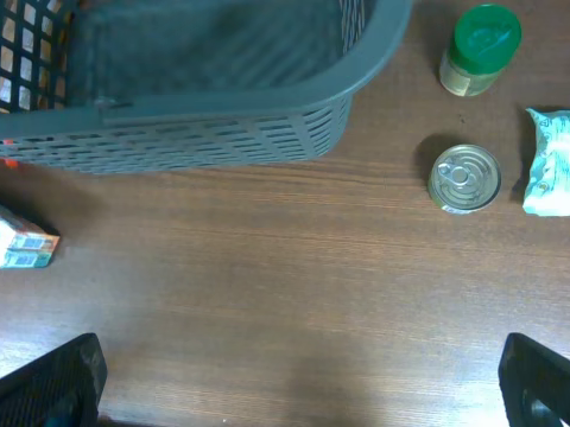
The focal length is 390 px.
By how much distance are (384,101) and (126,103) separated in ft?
1.128

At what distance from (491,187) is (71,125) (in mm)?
397

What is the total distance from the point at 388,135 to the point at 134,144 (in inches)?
11.56

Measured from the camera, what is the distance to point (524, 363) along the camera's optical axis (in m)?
0.082

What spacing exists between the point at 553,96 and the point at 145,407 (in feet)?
2.060

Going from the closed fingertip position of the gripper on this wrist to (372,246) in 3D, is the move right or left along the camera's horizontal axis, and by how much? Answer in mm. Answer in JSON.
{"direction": "right", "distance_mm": 101}

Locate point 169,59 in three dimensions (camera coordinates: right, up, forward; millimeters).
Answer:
(-151, 202, 511)

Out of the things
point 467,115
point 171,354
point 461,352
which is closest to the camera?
point 461,352

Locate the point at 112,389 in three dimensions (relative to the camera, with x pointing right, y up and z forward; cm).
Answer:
(-21.8, -22.4, 49.8)

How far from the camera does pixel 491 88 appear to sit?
0.457 meters

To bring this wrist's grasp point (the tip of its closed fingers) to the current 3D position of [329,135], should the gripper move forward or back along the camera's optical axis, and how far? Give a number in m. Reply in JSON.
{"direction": "forward", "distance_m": 0.274}

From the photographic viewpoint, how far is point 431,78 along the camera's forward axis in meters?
0.472

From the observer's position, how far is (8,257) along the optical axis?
471mm

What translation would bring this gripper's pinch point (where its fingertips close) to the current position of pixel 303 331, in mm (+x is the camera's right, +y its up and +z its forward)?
(18, -107, 368)

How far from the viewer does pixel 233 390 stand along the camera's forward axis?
0.469 meters

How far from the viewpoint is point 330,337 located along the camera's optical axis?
456mm

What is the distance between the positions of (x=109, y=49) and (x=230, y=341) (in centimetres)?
41.9

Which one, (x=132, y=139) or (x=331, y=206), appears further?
(x=331, y=206)

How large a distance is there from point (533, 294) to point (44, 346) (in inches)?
24.14

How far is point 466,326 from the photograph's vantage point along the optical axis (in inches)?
16.92

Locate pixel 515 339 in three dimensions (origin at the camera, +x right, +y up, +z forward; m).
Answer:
(0.054, -0.029, 0.087)

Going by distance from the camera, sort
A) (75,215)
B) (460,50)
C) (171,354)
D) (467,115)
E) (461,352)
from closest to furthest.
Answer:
(460,50), (461,352), (467,115), (171,354), (75,215)

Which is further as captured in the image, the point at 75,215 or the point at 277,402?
the point at 75,215

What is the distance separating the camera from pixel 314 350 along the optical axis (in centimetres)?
45.8

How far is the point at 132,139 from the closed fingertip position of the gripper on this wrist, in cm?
27.3

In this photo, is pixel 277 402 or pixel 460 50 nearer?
pixel 460 50

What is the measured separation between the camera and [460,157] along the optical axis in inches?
16.55
